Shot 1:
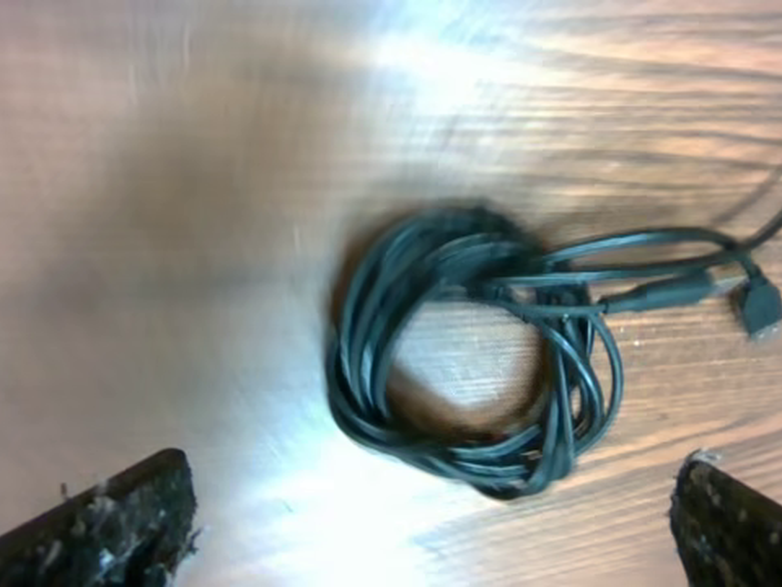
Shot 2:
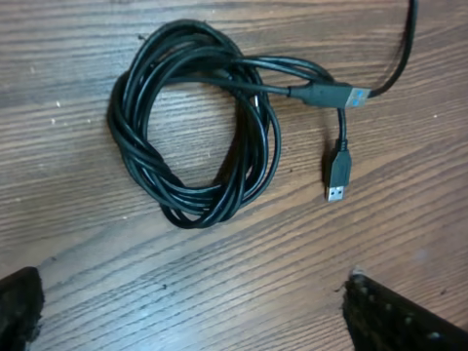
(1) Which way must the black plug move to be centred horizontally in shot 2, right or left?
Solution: left
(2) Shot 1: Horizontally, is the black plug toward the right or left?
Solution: right
